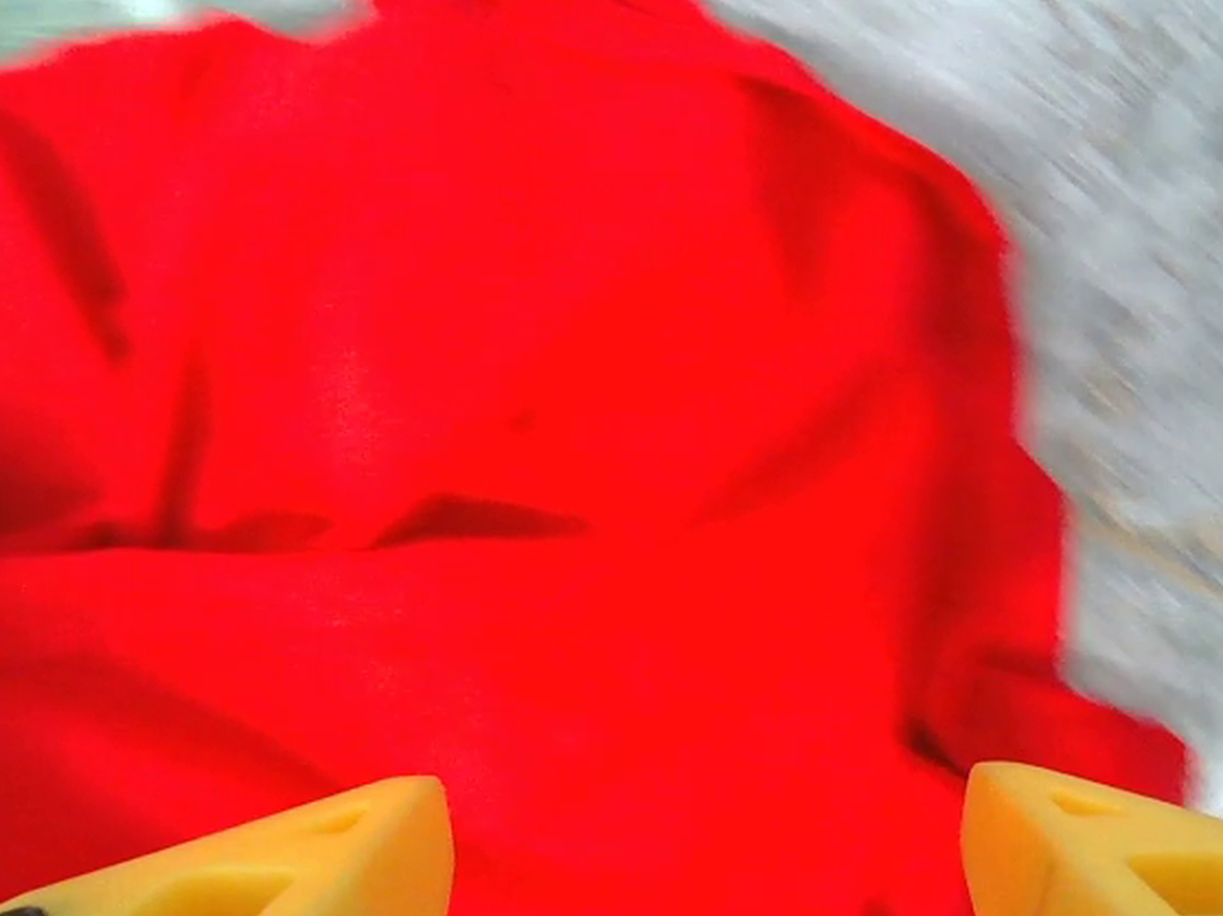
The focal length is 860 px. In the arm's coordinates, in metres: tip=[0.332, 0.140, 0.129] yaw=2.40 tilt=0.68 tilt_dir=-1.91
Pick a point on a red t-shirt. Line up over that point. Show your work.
Red t-shirt: pixel (540, 399)
Where the gripper would land: (838, 725)
Offset right in the picture ≈ -0.068 m
Offset up in the picture ≈ 0.077 m
Picture right, in the arm's axes = (cos(yaw), sin(yaw)) = (cos(2.40), sin(2.40)) = (-0.737, 0.675)
Picture up, in the arm's axes = (-sin(yaw), cos(yaw)) = (-0.675, -0.737)
Move = offset right * picture right + offset up * picture up = -0.068 * (-0.737, 0.675) + 0.077 * (-0.675, -0.737) = (-0.002, -0.103) m
New position = tip + move = (0.332, 0.140) + (-0.002, -0.103) = (0.330, 0.037) m
Distance to move = sqrt((-0.002)^2 + (-0.103)^2) = 0.103 m
Lined up before the move (within 0.02 m)? 0.103 >= 0.02, so no
